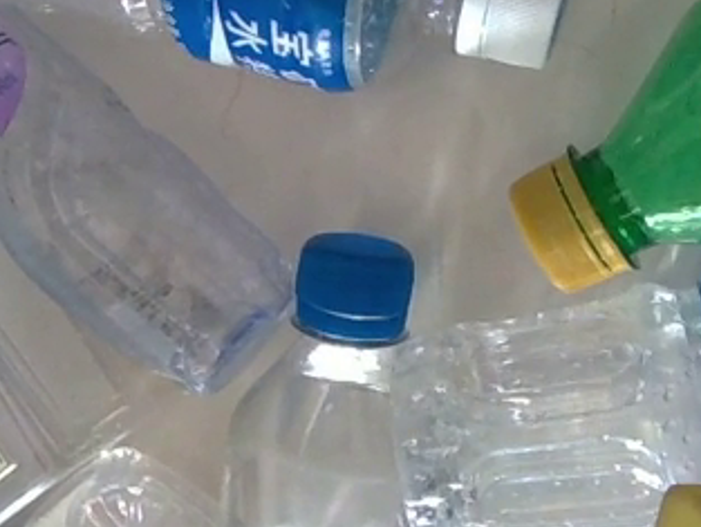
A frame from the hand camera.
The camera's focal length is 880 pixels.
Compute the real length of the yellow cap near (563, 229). 30 millimetres
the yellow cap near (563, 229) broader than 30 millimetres no
